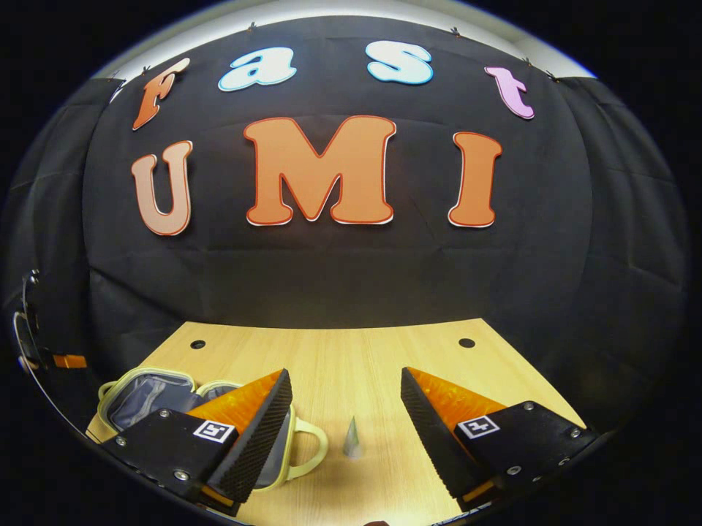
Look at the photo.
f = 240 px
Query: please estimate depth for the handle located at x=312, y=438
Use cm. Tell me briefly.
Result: It's 31 centimeters away.
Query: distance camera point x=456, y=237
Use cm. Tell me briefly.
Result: Maybe 58 centimeters.
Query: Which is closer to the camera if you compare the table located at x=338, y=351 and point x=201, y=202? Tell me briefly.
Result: Should be point x=201, y=202.
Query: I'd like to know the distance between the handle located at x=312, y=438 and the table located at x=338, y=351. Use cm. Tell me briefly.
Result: Somewhere around 30 centimeters.
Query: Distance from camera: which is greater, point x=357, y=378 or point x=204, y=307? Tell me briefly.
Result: Point x=204, y=307, by depth.
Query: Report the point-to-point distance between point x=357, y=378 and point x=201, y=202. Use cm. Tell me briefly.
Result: roughly 61 centimeters
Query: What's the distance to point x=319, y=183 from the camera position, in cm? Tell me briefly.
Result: It's 49 centimeters away.
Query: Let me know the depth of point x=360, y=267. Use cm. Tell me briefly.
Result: Roughly 60 centimeters.
